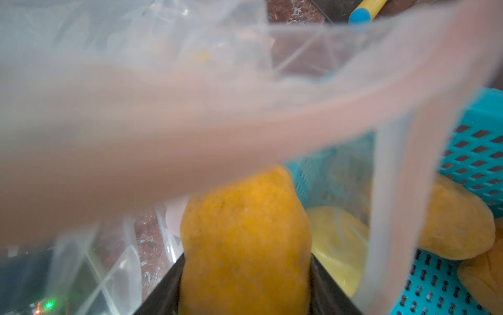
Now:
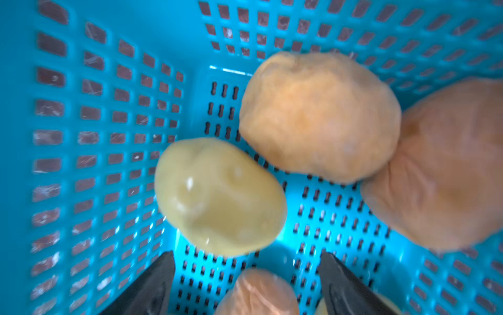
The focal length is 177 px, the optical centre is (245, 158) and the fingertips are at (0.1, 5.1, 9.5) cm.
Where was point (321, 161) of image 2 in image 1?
[439, 237]
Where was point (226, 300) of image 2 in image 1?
out of view
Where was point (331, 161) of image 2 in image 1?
[447, 237]
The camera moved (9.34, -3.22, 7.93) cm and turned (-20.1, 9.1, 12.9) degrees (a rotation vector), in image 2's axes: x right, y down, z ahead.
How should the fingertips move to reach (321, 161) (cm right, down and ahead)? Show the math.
Same point in image 1: (439, 237)
Lens distortion: small
Corrected for the turn = (439, 237) rotated by (20.1, -9.1, -12.9) degrees = (383, 131)
Disparity in x = 383 - 321 = 62 px
Pixels from centre = 383 - 245 = 138 px
Depth = (focal length * move right - pixels from centre * move ahead) / disparity = (177 * 9.34 - 138 * 7.93) / 62 = (1653.18 - 1094.34) / 62 = 558.84 / 62 = 9.0 cm
Right of the camera = (x - centre x) * depth / focal length = (321 - 245) * 9.0 / 177 = 3.9 cm
Down from the camera = (y - centre y) * depth / focal length = (161 - 158) * 9.0 / 177 = 0.2 cm
From the fingertips = (right, down, depth) - fingertips = (3.9, 0.2, 9.0) - (0.1, 5.1, 9.5) = (3.8, -4.9, -0.5) cm
Between the fingers? no
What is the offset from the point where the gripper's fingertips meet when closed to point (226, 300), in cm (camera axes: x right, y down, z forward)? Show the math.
Same point in image 1: out of view, so can't triangulate
Depth by eye: about 13.8 cm
Right of the camera: about -1.5 cm
Down from the camera: about 10.3 cm
From the fingertips = (right, down, depth) - fingertips = (-1.5, 10.3, 13.8) - (0.1, 5.1, 9.5) = (-1.6, 5.2, 4.3) cm
Between the fingers? no
